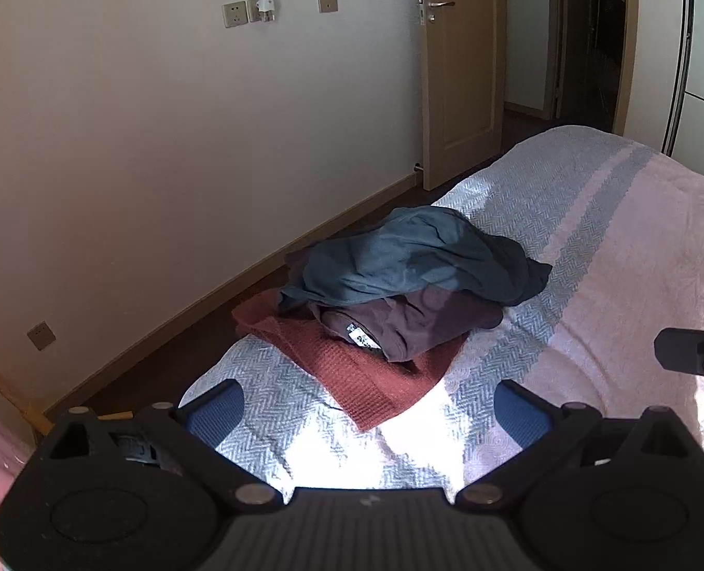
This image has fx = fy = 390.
Operator: What's the camera's distance to the wooden door at x=459, y=72? (Unit: centimeters) A rough figure will do. Tell me briefly.
Robot: Approximately 175 centimetres.
Operator: Could you check which is nearer to the camera, the crumpled teal garment at x=418, y=265 or the spot at pixel x=356, y=141? Tell me briefly.
Robot: The crumpled teal garment at x=418, y=265 is in front.
Operator: distance from camera to the white wall at x=168, y=140? (Unit: centimeters) A rough figure will do. Tell me briefly.
Robot: The white wall at x=168, y=140 sits about 110 centimetres away.
Operator: From the camera's point of view, is the dark purple garment at x=423, y=326 more than 30 centimetres away?
Robot: Yep
Operator: How far does the grey herringbone blanket at x=548, y=201 lie from the point of view of this shot? (Unit: centimeters) A rough figure will do. Tell me briefly.
Robot: The grey herringbone blanket at x=548, y=201 sits about 77 centimetres away.
Operator: Can you tell me whether the spot at pixel x=52, y=309 or the rust-red knit garment at x=361, y=379 is closer to the camera? Tell me briefly.
Robot: The rust-red knit garment at x=361, y=379, I think.
Operator: Which object lies further away from the lens, the bed at x=636, y=248 or the spot at pixel x=583, y=382? Tell me briefly.
Robot: I think the bed at x=636, y=248.
Operator: For this image, determine the depth of the spot at pixel x=131, y=370. (Unit: centimeters) A rough figure will do. Tell me briefly.
Robot: It's roughly 134 centimetres from the lens.
